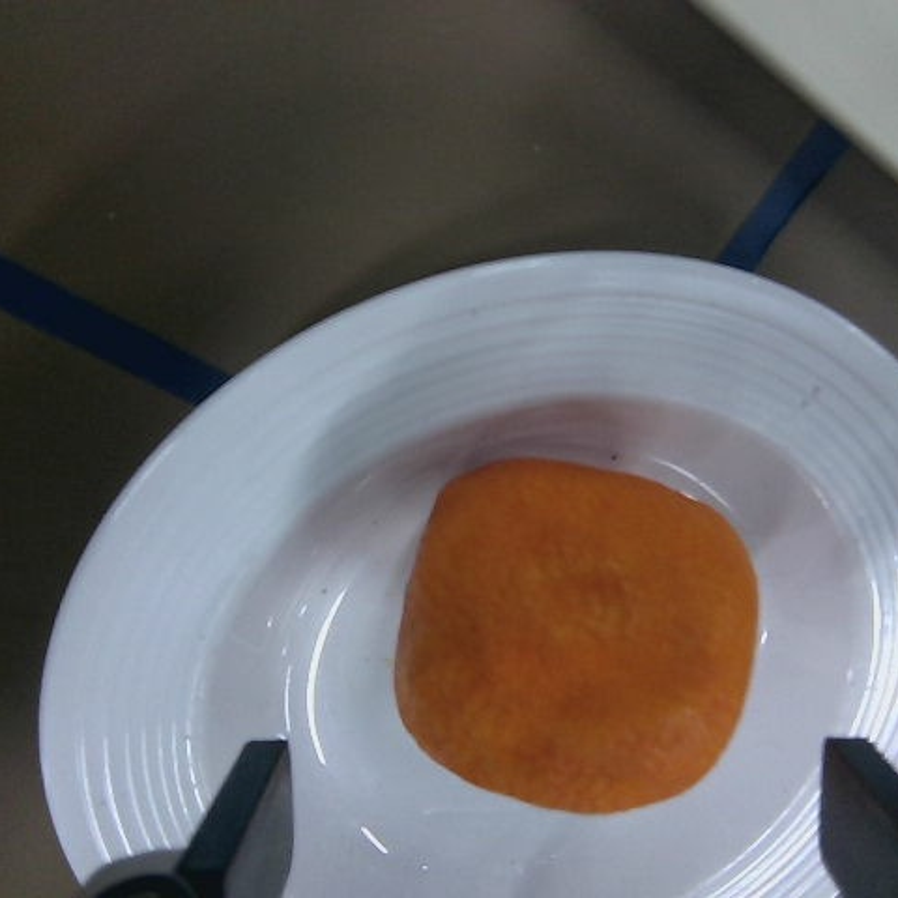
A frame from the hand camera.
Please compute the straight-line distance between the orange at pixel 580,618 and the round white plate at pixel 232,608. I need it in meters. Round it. 0.08 meters
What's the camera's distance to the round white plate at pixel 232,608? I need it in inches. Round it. 7 inches
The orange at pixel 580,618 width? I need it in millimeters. 76 millimeters
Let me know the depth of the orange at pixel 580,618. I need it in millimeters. 178 millimeters
